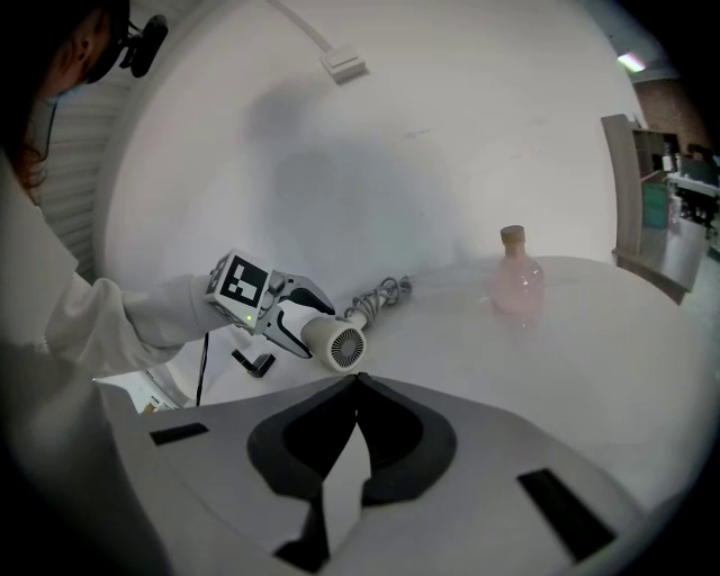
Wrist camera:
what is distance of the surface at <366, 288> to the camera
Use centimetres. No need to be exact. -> Roughly 50 centimetres
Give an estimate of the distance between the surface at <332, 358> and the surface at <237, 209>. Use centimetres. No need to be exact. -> Roughly 51 centimetres
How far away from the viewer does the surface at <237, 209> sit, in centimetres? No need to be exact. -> Roughly 42 centimetres
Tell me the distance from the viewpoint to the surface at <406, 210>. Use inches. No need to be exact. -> Roughly 16 inches
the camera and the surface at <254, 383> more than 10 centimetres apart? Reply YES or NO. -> YES
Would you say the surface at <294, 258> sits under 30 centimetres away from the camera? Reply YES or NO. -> NO
